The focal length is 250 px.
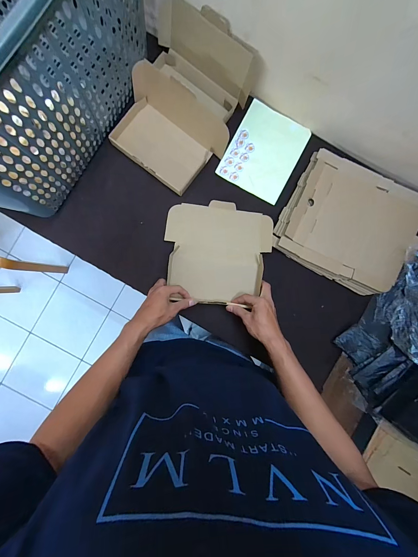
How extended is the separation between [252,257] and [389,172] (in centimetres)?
38.6

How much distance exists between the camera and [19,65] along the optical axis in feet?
1.00

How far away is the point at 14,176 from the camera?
1.297 ft

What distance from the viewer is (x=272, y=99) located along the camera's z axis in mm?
600

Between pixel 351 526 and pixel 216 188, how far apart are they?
582mm

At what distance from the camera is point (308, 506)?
0.554ft

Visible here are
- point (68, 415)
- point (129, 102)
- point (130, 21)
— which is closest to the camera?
point (68, 415)

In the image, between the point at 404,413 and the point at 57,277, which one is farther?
the point at 57,277

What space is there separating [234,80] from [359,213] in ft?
1.39

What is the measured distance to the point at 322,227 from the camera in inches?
23.59

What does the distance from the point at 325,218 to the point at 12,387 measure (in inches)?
66.92

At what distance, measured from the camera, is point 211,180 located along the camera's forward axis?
0.60 m

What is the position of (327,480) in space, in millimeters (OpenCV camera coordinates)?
(92, 158, 195)

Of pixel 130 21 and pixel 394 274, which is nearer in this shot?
pixel 130 21

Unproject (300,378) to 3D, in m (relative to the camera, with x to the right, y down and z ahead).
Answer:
(0.161, 0.176, 0.438)

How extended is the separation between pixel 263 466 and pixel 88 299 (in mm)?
1327

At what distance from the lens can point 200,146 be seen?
0.60 metres

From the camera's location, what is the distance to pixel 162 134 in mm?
593

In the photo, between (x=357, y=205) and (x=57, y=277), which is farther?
(x=57, y=277)

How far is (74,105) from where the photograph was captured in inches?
16.27

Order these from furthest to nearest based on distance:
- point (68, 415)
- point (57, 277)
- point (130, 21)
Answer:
point (57, 277), point (130, 21), point (68, 415)

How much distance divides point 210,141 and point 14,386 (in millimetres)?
1597

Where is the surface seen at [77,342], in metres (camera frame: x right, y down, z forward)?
(-0.691, 0.339, 1.311)
